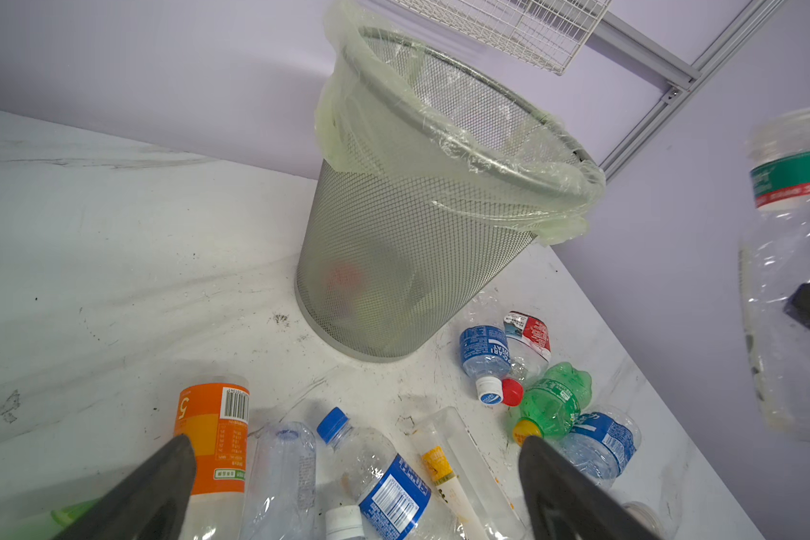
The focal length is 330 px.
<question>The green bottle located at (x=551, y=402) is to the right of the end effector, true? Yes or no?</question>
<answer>Yes</answer>
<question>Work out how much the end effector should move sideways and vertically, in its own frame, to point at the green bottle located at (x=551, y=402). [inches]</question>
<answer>9.7 inches right, 9.6 inches down</answer>
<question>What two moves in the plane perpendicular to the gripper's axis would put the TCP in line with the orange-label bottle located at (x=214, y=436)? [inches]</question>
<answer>4.5 inches left, 5.3 inches down</answer>
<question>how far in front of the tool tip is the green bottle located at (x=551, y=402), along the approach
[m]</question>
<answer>Around 0.241 metres</answer>
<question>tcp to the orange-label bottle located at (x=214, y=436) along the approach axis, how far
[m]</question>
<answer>Around 0.110 metres</answer>
